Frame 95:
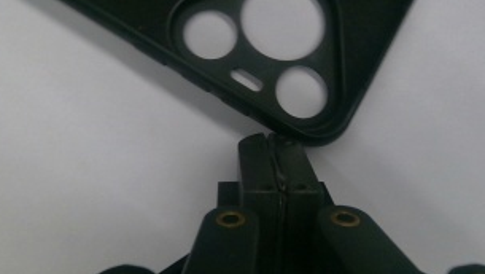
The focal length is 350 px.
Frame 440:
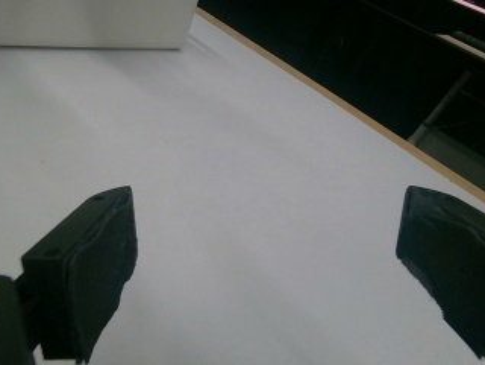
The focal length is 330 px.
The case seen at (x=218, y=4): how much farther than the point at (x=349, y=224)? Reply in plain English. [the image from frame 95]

Approximately 0.05 metres.

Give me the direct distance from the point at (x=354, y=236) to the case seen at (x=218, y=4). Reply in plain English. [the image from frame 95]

Best guess: 0.09 metres.

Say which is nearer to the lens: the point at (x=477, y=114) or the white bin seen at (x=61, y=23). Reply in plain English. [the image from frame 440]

The nearer one is the white bin seen at (x=61, y=23).

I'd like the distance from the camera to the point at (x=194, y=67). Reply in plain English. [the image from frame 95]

0.11 metres or so.

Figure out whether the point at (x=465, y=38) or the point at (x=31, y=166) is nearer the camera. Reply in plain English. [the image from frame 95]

I'd say the point at (x=31, y=166).

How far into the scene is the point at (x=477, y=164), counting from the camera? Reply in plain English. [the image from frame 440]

Approximately 1.50 metres.

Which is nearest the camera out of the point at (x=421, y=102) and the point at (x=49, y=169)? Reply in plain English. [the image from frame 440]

It's the point at (x=49, y=169).

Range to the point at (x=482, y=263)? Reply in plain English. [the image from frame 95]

It's about 0.12 metres away.

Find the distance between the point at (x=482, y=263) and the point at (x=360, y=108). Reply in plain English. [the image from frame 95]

I'd say 0.07 metres.

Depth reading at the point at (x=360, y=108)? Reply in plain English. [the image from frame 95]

Looks like 0.12 metres.

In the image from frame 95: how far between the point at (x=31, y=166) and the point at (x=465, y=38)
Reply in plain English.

The distance is about 0.16 metres.

